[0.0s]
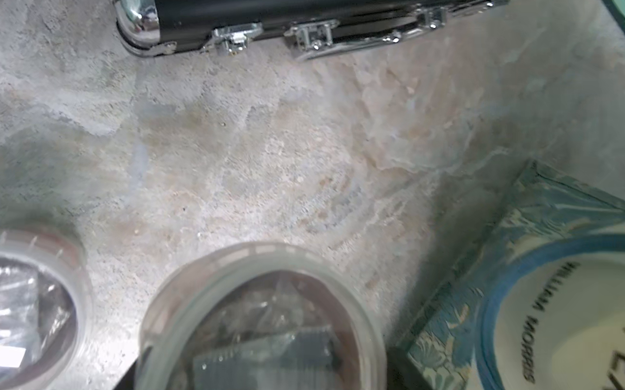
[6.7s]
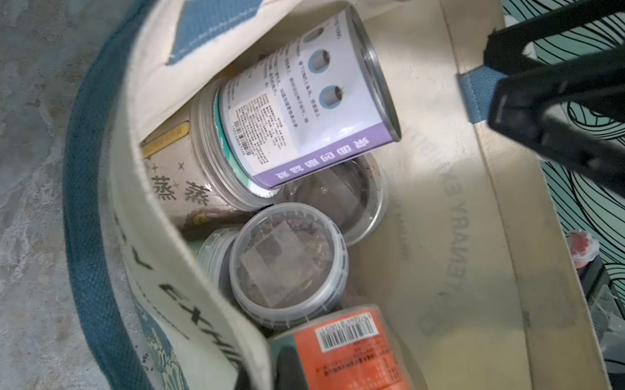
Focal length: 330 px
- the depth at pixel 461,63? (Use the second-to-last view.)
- 12.0 in.
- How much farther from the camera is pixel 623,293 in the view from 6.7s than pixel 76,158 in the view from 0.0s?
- 20.9 in.
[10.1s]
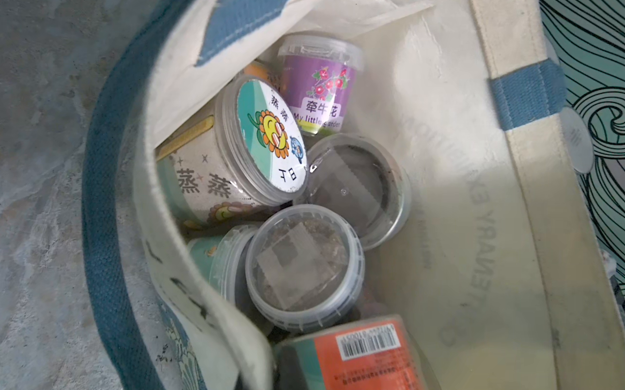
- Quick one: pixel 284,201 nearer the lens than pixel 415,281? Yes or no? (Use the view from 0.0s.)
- Yes.
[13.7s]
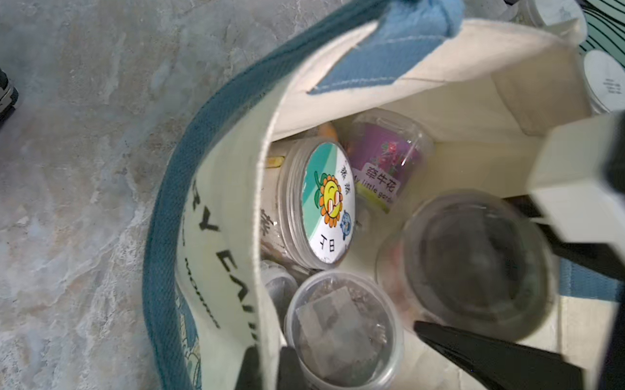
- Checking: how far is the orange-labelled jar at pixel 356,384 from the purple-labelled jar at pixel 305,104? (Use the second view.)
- 5.0 in.
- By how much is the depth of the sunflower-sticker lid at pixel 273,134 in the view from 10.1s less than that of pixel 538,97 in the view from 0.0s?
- 6.0 in.
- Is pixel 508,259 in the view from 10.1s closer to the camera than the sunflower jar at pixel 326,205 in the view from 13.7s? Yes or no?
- No.
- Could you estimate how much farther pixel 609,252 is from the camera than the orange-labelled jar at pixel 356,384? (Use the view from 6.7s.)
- 20.4 in.
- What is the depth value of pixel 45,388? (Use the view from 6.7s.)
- 8.3 in.
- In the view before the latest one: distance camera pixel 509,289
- 10.2 in.
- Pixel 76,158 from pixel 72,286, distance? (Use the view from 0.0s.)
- 3.0 in.
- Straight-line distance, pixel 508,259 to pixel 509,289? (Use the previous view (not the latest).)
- 0.8 in.
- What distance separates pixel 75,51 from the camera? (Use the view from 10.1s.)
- 9.6 in.
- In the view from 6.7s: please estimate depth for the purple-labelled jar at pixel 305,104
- 6.5 in.
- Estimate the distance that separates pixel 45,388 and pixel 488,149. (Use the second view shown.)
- 13.9 in.
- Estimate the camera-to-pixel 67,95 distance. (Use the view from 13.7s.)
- 10.4 in.
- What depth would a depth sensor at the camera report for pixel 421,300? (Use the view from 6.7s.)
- 10.8 in.
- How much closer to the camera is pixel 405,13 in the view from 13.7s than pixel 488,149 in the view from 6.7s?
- 6.2 in.
